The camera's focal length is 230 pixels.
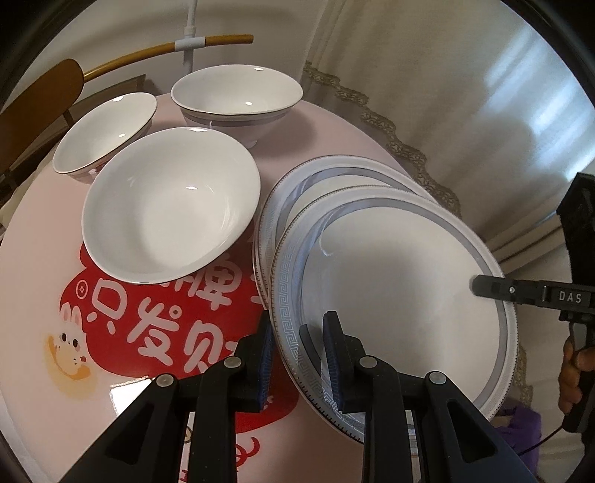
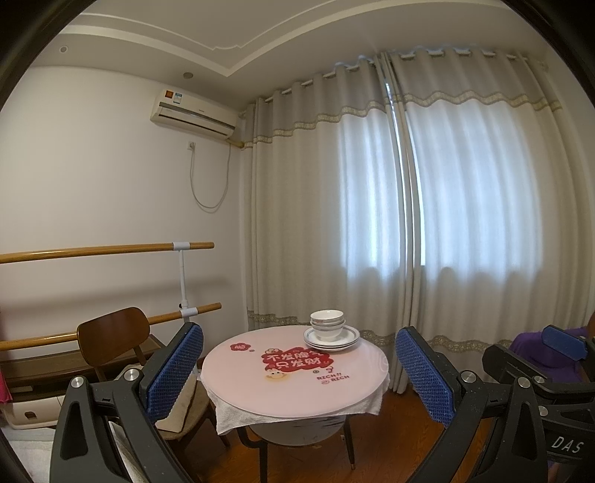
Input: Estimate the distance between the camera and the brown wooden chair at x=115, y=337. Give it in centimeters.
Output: 82.4 cm.
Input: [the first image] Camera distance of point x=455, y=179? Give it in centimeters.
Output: 71.1 cm.
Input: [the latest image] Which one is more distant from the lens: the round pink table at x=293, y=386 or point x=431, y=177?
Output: Point x=431, y=177.
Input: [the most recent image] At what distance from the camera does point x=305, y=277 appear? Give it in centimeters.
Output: 189.9 cm.
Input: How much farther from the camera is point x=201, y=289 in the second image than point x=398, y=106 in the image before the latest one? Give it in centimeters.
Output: 126.8 cm.
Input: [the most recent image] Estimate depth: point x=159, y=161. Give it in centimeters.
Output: 169.4 cm.
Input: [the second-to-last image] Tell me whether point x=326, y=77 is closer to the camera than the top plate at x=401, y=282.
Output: Nope.
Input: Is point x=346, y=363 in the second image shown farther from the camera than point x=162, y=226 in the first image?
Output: Yep.
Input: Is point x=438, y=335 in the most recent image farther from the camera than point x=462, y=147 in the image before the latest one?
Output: Yep.
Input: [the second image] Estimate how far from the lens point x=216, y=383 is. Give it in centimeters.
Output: 61.0 cm.
